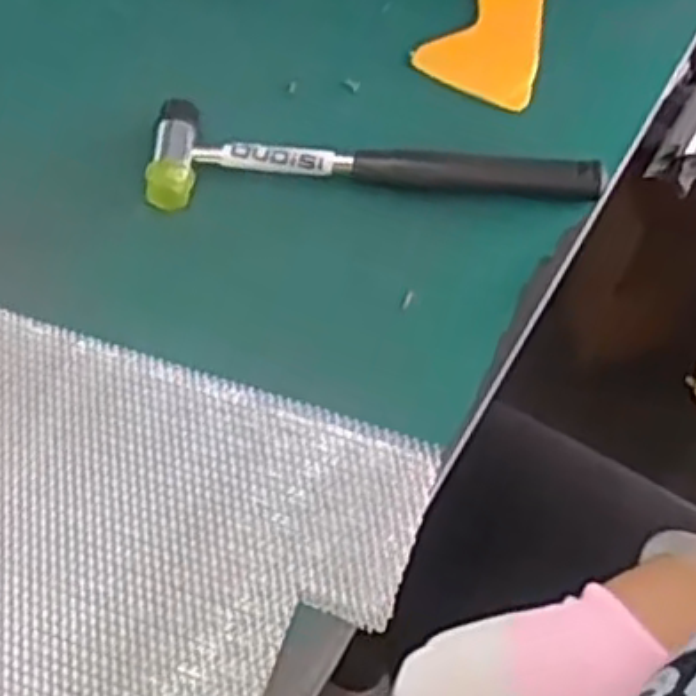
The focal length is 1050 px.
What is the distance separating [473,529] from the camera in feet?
2.05

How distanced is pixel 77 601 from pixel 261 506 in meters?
0.10

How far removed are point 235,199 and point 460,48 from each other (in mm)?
161

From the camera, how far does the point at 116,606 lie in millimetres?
472

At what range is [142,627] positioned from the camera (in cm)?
46.6

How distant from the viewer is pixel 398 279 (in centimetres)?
60.6

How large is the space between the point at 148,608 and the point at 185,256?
20.9cm

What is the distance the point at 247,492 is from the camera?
49.7cm

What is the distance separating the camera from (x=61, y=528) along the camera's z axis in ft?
1.60

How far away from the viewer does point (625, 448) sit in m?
1.27

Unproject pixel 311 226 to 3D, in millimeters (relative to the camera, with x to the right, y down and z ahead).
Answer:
(-22, -67, 591)

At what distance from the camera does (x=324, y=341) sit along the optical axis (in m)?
0.62

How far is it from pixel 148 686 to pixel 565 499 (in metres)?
0.29

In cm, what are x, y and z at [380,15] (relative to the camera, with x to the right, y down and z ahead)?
(1.8, -20.6, 67.0)

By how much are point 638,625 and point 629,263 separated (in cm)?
79.4

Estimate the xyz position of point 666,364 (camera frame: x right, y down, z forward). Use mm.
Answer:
(354, 22, 1225)

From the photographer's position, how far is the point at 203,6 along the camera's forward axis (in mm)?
643
